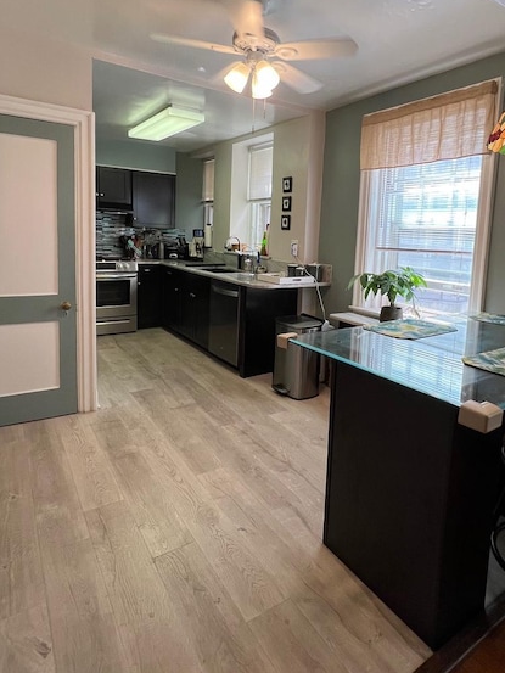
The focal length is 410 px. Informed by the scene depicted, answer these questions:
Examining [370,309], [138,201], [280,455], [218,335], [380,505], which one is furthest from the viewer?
[138,201]

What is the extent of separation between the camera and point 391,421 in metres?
1.50

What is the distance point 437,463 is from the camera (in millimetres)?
1349

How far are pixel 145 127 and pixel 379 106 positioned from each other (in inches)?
97.4

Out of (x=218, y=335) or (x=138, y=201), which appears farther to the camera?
(x=138, y=201)

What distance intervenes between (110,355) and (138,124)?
2.64 meters

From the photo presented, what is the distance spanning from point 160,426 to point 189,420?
0.68 ft

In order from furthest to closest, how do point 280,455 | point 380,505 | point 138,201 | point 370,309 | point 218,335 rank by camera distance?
1. point 138,201
2. point 218,335
3. point 370,309
4. point 280,455
5. point 380,505

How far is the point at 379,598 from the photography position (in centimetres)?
169

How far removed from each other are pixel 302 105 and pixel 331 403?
3041mm

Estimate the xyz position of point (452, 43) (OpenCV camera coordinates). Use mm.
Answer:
(1229, -1808, 2143)

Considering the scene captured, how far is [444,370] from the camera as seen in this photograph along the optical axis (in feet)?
4.72

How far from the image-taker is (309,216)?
3893mm

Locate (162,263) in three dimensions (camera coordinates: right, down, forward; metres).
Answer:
(-1.14, -1.00, 5.30)

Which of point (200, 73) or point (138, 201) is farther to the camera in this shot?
point (138, 201)

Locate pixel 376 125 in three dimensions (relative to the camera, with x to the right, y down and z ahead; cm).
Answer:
(105, -178, 310)

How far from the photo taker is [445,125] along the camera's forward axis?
2.55 m

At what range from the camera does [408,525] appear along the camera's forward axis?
1508mm

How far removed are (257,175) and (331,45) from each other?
3286 mm

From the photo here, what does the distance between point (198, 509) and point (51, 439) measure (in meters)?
1.24

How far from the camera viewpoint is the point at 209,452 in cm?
271

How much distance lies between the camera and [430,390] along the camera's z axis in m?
1.25
